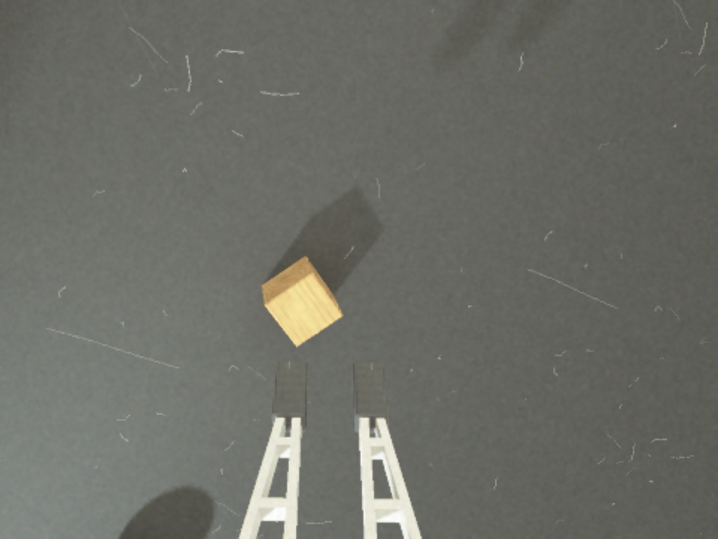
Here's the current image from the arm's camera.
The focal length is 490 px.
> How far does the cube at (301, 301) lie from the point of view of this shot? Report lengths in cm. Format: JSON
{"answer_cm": 19.8}
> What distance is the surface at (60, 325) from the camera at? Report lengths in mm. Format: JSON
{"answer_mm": 201}
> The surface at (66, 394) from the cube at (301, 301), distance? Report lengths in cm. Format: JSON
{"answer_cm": 11.9}
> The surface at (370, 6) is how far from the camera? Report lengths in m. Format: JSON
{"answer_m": 0.191}
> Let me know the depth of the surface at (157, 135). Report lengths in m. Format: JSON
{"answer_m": 0.187}
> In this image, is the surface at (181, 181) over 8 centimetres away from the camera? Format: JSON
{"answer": true}
